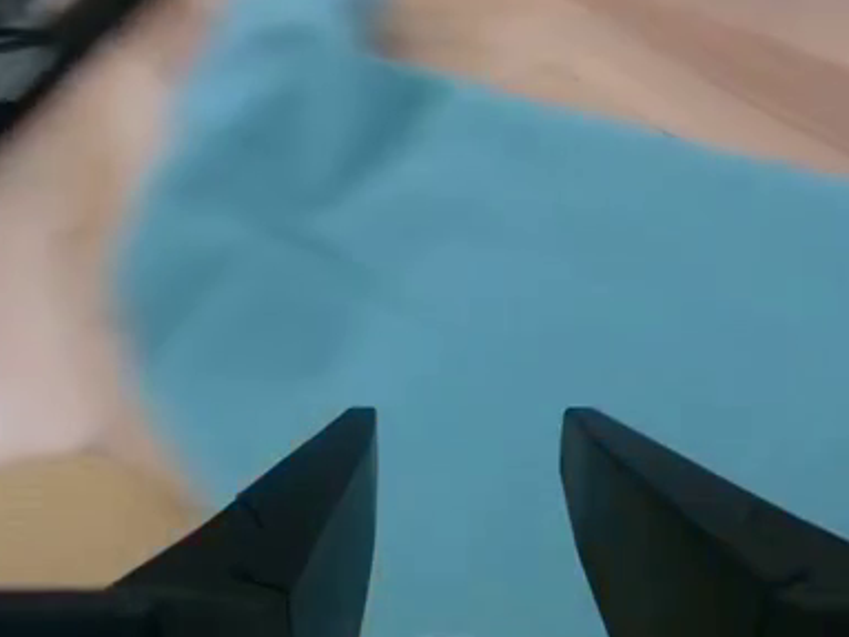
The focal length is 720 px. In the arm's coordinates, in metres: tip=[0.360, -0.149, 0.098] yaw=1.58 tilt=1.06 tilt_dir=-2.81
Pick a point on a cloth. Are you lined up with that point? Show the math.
Cloth: pixel (453, 254)
Where the gripper would land if lowered vertically: (640, 584)
Error right in the picture ≈ -0.046 m
Error up in the picture ≈ 0.123 m
Picture right, in the arm's axes = (cos(yaw), sin(yaw)) = (cos(1.58), sin(1.58)) = (-0.009, 1.000)
Picture up, in the arm's axes = (-sin(yaw), cos(yaw)) = (-1.000, -0.009)
Move = error right × picture right + error up × picture up = -0.046 × (-0.009, 1.000) + 0.123 × (-1.000, -0.009) = (-0.123, -0.047) m
Goal = tip + move = (0.360, -0.149) + (-0.123, -0.047) = (0.237, -0.196) m
Length of the move = √((-0.123)² + (-0.047)²) = 0.132 m
Lined up (within 0.02 m)? 0.132 ≥ 0.02, so no
